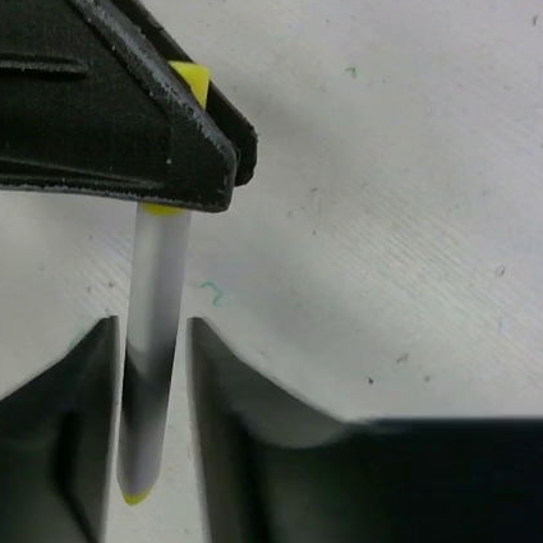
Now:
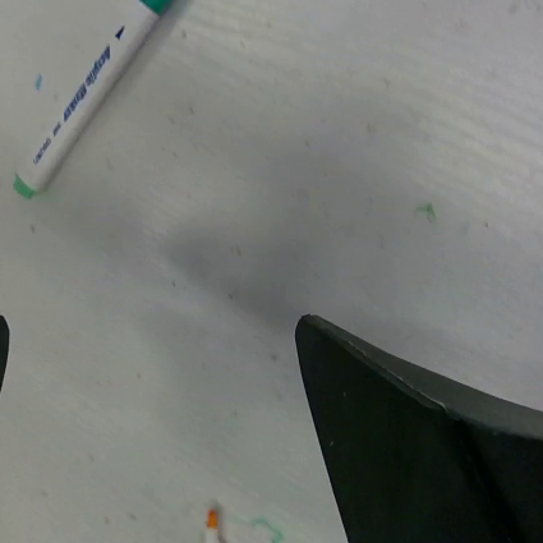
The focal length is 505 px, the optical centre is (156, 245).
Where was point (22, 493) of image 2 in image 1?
[24, 282]
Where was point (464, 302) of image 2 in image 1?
[366, 138]
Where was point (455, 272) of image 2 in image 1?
[363, 120]
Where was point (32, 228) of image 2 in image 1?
hidden
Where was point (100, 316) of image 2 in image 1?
hidden
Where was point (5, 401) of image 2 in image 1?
[35, 203]
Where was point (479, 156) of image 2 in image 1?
[384, 53]
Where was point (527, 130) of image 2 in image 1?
[410, 42]
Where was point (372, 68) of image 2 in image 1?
[334, 0]
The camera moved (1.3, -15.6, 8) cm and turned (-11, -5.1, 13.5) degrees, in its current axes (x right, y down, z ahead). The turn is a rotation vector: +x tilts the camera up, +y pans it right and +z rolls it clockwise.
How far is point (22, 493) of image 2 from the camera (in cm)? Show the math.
In image 1: (24, 282)
Lens distortion: small
Without the rotation = (24, 282) rotated by (11, 5.1, -13.5) degrees = (72, 210)
Parallax in y = 210 - 493 = -283 px
Pixels from centre = 210 - 245 = -35 px
Depth = (focal length · move down - pixels from centre · move ahead) / parallax = (505 · (-15.6) - (-35) · 8) / (-283) = (-7878 - (-280)) / (-283) = -7598 / (-283) = 26.8 cm
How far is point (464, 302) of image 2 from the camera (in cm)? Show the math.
In image 1: (366, 138)
Lens distortion: small
Without the rotation = (366, 138) rotated by (11, 5.1, -13.5) degrees = (391, -34)
Parallax in y = -34 - 302 = -336 px
Pixels from centre = -34 - 245 = -279 px
Depth = (focal length · move down - pixels from centre · move ahead) / parallax = (505 · (-15.6) - (-279) · 8) / (-336) = (-7878 - (-2232)) / (-336) = -5646 / (-336) = 16.8 cm
